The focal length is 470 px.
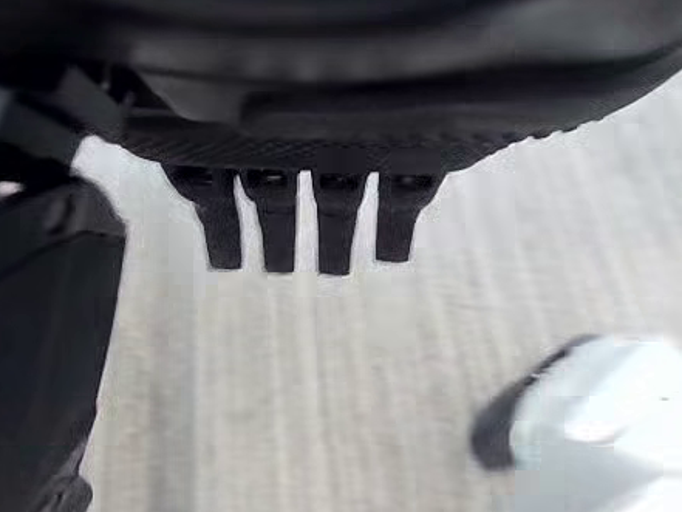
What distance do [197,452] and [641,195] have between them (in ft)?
1.884

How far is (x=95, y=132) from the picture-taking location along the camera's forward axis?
0.064m

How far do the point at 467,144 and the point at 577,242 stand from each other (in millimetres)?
506

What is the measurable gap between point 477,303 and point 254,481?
31.2cm

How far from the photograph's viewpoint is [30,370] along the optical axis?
57 mm

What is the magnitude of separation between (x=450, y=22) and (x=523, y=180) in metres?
0.557

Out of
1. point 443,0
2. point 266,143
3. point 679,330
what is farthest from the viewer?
point 679,330

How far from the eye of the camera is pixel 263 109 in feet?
0.202

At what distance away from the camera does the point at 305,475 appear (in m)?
0.505

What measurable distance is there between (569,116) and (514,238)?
19.82 inches

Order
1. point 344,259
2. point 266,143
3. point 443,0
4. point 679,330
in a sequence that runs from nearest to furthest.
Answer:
point 443,0, point 266,143, point 344,259, point 679,330

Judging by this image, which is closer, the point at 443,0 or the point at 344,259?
the point at 443,0

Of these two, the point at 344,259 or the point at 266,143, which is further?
the point at 344,259

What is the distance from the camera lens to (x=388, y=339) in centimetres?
53.1

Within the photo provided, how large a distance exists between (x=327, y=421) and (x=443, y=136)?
0.493m

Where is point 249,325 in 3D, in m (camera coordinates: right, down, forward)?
(-0.112, 0.085, 0.566)

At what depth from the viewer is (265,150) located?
0.273 feet

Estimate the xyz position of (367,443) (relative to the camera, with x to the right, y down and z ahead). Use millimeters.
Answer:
(27, 198, 505)

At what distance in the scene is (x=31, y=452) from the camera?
6.0 cm

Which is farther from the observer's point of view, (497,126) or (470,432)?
(470,432)

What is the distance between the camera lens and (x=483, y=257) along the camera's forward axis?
1.776 feet

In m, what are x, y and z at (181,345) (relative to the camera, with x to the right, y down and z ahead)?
(-0.198, 0.111, 0.574)

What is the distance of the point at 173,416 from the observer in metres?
0.549
